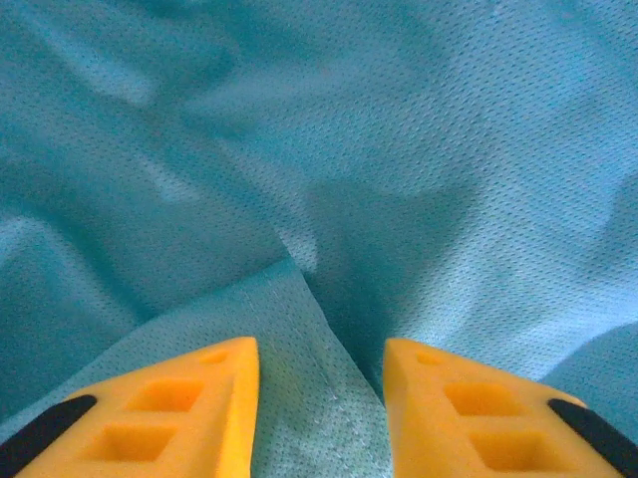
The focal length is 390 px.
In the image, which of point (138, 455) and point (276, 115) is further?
point (276, 115)

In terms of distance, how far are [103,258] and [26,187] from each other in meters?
0.03

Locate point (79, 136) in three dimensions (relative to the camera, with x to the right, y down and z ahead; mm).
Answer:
(-60, -25, 98)

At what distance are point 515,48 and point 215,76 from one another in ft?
0.23

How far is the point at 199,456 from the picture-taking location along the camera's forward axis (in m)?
0.06

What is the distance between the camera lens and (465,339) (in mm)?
103

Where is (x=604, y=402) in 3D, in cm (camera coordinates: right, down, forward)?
(8.2, 4.7, 11.1)

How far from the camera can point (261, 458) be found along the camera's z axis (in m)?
0.09

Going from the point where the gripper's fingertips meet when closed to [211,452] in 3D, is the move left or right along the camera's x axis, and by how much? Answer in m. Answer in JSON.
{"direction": "left", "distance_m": 0.018}

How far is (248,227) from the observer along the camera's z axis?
0.10 meters

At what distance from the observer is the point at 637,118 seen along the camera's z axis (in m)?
0.09

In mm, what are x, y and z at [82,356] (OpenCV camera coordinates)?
(-66, 33, 108)

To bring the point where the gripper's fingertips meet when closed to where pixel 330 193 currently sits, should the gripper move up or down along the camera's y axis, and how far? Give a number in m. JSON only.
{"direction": "up", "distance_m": 0.041}

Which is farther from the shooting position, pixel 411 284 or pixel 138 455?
pixel 411 284

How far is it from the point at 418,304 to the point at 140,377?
65 mm

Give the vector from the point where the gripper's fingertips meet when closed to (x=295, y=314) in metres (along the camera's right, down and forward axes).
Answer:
(-0.006, -0.011, 0.000)

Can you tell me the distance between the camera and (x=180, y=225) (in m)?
0.10

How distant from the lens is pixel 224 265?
10.5 centimetres

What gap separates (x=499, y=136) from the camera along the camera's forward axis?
0.09 m

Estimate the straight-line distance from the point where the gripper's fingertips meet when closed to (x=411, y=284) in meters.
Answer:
0.03

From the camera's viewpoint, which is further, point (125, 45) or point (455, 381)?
point (125, 45)

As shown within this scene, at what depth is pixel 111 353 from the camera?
0.09 m

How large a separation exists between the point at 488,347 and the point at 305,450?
5.5 cm

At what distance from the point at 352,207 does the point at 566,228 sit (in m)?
0.05
